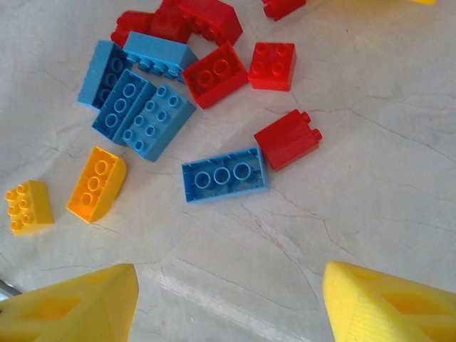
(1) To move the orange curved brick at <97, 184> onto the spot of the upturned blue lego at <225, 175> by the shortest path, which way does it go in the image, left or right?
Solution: Right
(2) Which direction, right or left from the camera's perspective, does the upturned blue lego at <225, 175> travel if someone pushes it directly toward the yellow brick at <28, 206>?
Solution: Left
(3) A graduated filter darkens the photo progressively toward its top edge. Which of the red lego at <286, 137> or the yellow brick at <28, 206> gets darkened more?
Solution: The red lego
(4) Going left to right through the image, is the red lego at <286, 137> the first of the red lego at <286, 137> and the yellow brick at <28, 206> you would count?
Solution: No
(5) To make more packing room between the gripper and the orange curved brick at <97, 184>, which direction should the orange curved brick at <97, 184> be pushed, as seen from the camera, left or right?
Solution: Left
